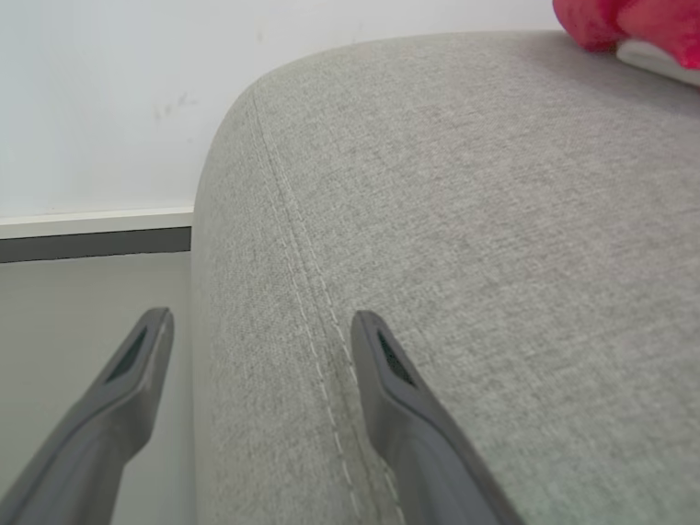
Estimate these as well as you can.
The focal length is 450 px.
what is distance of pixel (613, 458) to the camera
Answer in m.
roughly 0.085 m
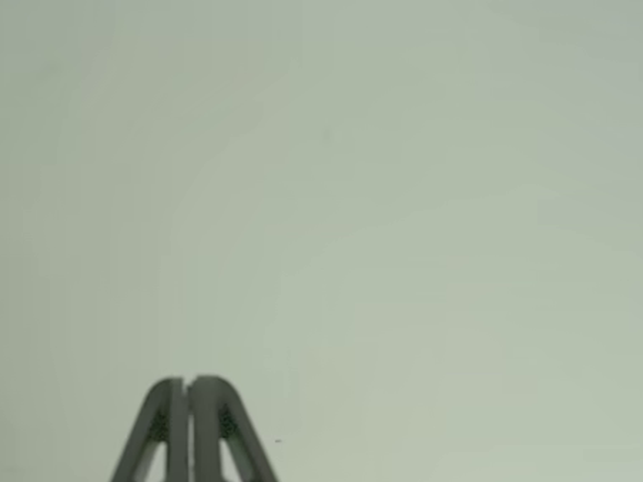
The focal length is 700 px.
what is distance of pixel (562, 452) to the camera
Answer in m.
roughly 0.855 m
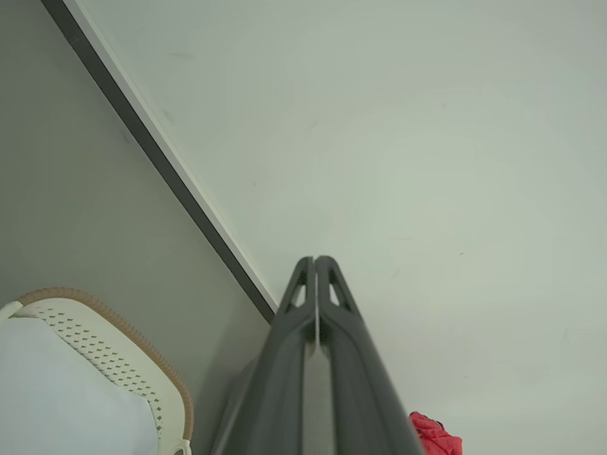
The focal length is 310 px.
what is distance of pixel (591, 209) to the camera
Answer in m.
roughly 0.634 m
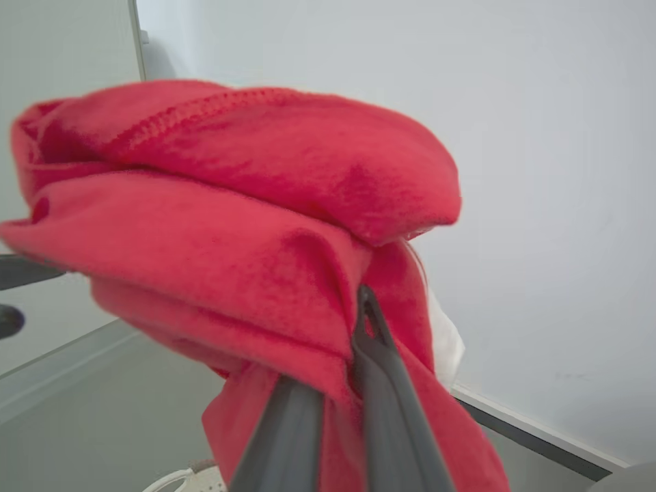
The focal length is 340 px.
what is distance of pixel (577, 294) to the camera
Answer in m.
roughly 0.484 m
